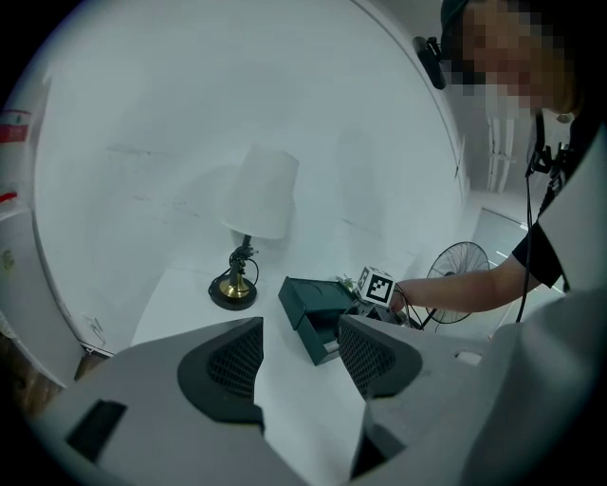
camera to the point at (x=317, y=153) distance pls
(in m) Tell me briefly. 0.414 meters.
How far is the point at (x=317, y=153) located from the point at (x=265, y=178)? (in m) Tell me briefly. 0.259 meters
Check which of the point at (x=392, y=128) and the point at (x=174, y=232) is farther from the camera. Tell me briefly. The point at (x=392, y=128) lies farther out.
For this image, is the camera closer to the point at (x=265, y=178) or not, when compared with the point at (x=322, y=201)? (yes/no) Yes
Depth of the point at (x=185, y=143) from the viewer? (in m) Tell me briefly. Its depth is about 0.255 meters.
